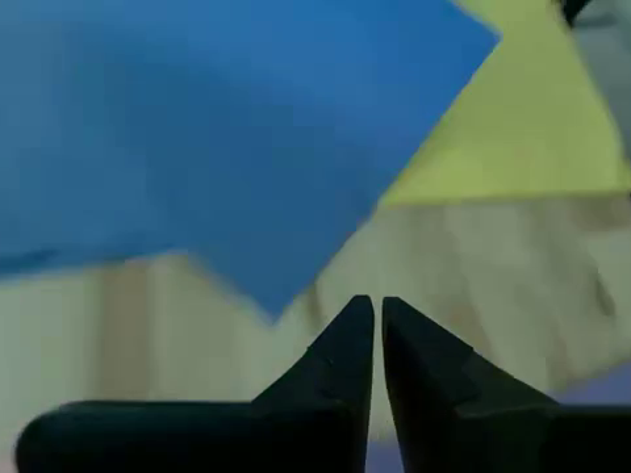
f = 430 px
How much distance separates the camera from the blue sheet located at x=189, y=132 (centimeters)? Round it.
Close to 28 centimeters.
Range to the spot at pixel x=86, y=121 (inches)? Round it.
11 inches, roughly.
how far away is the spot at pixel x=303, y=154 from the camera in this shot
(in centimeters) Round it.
The depth is 28 centimeters.
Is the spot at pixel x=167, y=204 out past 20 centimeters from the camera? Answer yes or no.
yes
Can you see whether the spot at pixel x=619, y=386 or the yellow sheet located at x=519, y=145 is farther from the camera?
The yellow sheet located at x=519, y=145 is the more distant one.
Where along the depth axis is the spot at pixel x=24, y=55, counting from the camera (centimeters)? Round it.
Maybe 30 centimeters.
